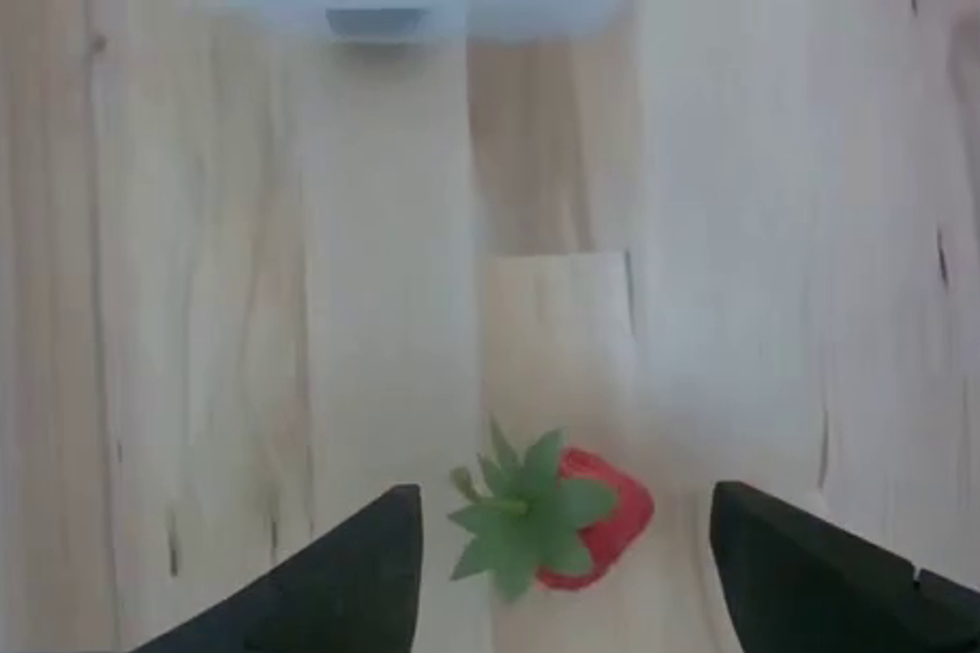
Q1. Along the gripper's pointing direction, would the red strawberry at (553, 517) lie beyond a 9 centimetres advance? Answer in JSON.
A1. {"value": false}

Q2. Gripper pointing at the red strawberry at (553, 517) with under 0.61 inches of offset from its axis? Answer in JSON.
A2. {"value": false}

